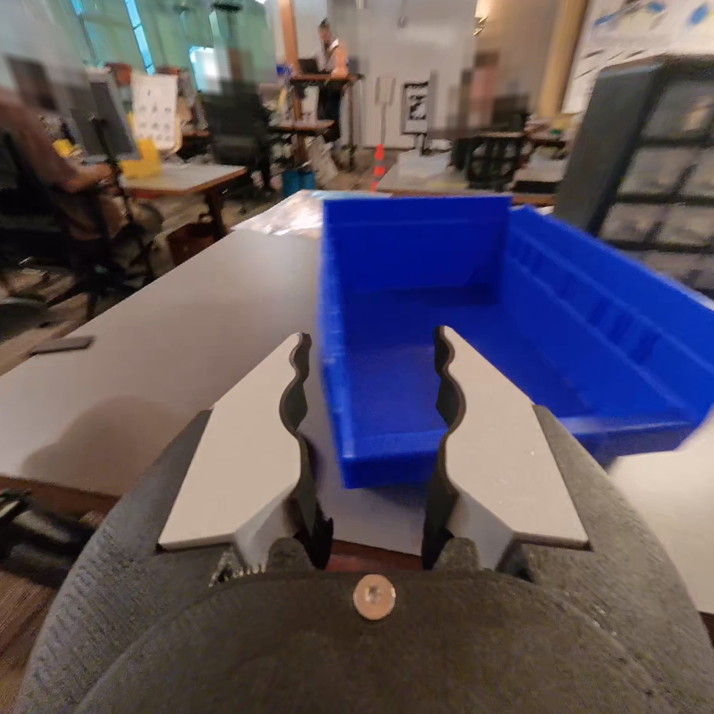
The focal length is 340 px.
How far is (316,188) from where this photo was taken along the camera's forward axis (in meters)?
4.33

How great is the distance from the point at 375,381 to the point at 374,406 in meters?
0.03

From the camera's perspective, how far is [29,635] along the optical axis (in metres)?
0.86

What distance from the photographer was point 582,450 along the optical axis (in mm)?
75

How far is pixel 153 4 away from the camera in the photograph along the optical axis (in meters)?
5.06

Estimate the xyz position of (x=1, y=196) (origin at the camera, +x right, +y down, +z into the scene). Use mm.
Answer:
(-1549, -701, 1599)

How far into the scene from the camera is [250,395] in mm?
98

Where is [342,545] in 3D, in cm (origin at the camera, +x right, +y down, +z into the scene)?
(-0.7, 10.4, 18.4)

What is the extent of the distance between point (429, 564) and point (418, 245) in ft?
1.06

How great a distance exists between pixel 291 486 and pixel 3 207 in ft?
7.75

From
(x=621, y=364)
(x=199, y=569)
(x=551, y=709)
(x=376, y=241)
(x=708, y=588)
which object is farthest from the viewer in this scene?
(x=376, y=241)

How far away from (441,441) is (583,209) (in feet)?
1.34

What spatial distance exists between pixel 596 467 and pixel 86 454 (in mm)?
289

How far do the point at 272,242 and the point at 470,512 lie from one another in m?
0.56

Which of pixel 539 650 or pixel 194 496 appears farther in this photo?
pixel 194 496

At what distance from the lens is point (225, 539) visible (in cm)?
6.2

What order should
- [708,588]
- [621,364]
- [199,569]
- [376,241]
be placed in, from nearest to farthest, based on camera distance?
[199,569] → [708,588] → [621,364] → [376,241]

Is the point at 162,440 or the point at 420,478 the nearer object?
the point at 420,478

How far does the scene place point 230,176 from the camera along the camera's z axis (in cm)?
237.6

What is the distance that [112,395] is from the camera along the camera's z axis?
0.28 metres

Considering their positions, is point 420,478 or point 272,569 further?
point 420,478

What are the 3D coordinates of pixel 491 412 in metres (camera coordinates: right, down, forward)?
(0.037, 0.015, 0.088)

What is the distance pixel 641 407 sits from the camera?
210mm
